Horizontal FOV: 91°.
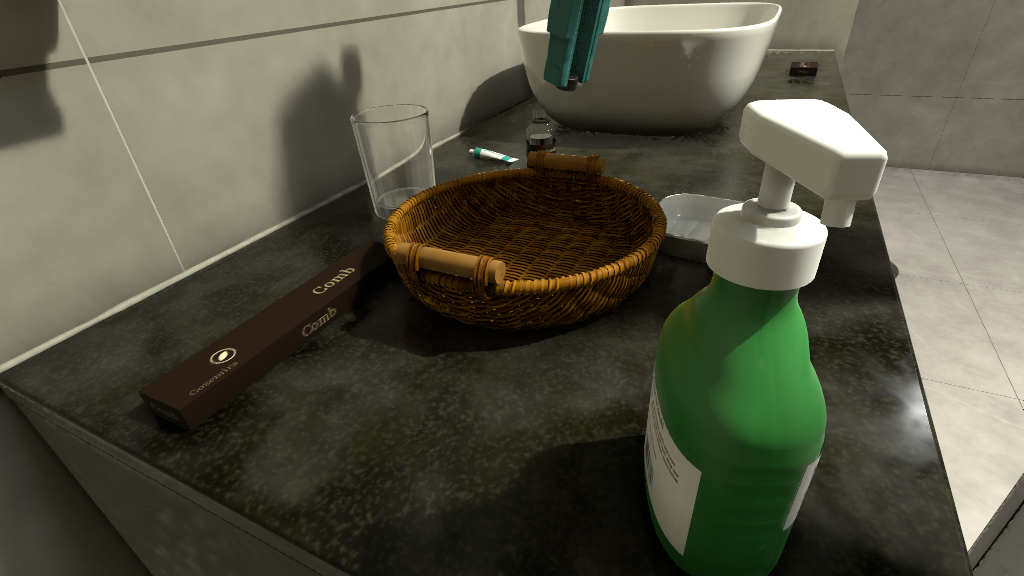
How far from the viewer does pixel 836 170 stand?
0.102 metres

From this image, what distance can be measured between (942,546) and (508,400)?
19.2cm

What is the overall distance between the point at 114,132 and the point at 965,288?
229.1 centimetres

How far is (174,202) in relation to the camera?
1.316ft

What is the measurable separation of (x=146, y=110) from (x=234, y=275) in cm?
13.5

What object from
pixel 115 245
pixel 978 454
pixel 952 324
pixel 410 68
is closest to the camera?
pixel 115 245

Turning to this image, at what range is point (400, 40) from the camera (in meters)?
0.598

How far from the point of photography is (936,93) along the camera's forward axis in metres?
2.487

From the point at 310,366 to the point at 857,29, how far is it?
3.157 metres

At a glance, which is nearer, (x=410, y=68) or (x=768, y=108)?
(x=768, y=108)

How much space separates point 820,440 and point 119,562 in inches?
20.81

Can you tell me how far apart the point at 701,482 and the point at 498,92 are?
776 mm

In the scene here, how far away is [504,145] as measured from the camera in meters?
0.688

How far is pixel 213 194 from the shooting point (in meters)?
0.429

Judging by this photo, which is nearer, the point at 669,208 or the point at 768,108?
the point at 768,108

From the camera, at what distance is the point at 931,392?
4.360ft

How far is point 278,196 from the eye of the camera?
0.487m

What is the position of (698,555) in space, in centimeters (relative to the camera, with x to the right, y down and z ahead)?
(6.7, 9.6, 17.9)

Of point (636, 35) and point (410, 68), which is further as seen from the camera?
point (410, 68)

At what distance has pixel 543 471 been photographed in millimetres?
236

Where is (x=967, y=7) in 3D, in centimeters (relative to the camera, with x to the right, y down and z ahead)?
(207.8, -127.9, 229.1)

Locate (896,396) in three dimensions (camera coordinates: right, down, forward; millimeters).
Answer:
(202, 57, 263)

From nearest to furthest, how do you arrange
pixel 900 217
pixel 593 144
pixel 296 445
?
pixel 296 445
pixel 593 144
pixel 900 217
